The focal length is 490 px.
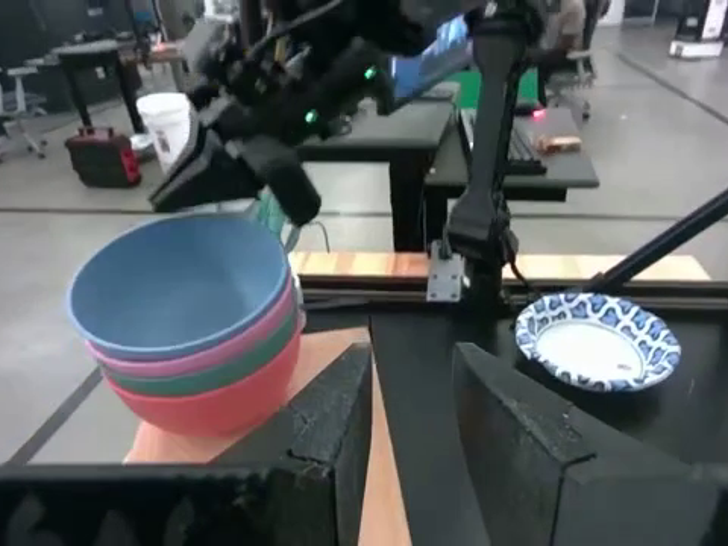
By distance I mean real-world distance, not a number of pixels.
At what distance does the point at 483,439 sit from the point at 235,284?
1.153 ft

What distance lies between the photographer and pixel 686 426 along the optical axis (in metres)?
0.529

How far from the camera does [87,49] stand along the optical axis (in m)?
4.220

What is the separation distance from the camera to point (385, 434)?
364mm

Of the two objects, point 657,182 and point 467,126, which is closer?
point 467,126

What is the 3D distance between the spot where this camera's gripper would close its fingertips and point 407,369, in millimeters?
543

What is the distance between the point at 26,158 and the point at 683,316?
564.0cm

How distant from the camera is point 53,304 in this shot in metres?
2.513

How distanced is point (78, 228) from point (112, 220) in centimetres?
22.0

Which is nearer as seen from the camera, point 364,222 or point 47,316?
point 47,316

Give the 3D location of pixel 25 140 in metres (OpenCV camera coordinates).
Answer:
(-3.402, -1.331, 4.932)

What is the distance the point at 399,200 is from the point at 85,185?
373.8 centimetres

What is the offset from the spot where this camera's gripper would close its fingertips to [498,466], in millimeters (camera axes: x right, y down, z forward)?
(10, 11, -31)

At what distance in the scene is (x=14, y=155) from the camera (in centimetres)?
489.8

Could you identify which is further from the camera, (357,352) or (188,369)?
(188,369)

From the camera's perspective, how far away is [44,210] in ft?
11.954

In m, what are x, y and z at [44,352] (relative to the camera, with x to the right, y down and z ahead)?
(-1.413, 0.353, 2.166)

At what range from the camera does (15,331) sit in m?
2.322

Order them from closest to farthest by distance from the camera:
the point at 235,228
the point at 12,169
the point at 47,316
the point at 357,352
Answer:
the point at 357,352 < the point at 235,228 < the point at 47,316 < the point at 12,169

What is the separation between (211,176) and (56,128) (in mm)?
6049

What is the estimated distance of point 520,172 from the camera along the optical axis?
1051mm

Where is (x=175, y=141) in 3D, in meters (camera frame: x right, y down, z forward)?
(-1.418, -0.985, 3.706)

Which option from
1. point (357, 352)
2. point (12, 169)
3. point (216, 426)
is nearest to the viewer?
point (357, 352)

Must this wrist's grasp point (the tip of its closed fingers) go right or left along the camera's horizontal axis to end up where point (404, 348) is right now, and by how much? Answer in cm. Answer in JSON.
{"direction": "right", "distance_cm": 4.4}

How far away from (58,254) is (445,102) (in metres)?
2.711

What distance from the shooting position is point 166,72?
16.392ft

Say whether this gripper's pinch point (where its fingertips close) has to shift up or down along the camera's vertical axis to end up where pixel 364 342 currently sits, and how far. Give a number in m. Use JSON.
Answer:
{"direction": "down", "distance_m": 0.045}
